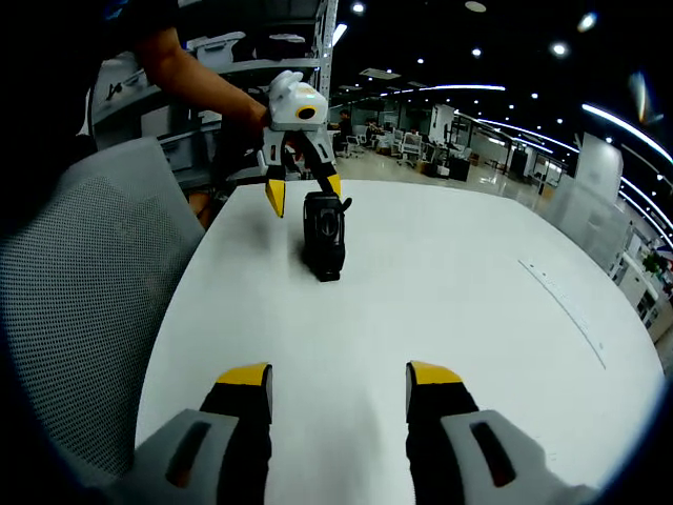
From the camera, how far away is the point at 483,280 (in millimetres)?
283

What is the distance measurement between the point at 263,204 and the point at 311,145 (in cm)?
20.8

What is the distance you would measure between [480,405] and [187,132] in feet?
5.39

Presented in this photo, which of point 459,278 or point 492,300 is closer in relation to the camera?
point 492,300

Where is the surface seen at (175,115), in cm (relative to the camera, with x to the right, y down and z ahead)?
(-195.3, -171.7, 164.6)

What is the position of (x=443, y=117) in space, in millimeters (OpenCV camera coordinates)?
(2690, -3749, 4493)

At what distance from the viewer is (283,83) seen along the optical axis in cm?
21.5

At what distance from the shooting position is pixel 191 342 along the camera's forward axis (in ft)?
0.56

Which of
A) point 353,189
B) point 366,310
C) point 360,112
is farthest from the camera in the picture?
point 360,112

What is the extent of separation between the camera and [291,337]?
19.5 cm

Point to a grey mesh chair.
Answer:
(85,274)

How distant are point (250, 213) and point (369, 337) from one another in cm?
33.7

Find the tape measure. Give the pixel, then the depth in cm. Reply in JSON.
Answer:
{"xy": [324, 235], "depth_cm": 25.1}

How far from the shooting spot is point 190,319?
19.3 centimetres

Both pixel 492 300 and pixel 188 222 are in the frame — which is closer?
pixel 492 300

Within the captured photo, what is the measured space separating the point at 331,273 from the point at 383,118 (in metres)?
6.50

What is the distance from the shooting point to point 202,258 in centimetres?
28.1

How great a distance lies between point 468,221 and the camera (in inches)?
18.35

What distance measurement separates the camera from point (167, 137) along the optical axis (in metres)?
0.95
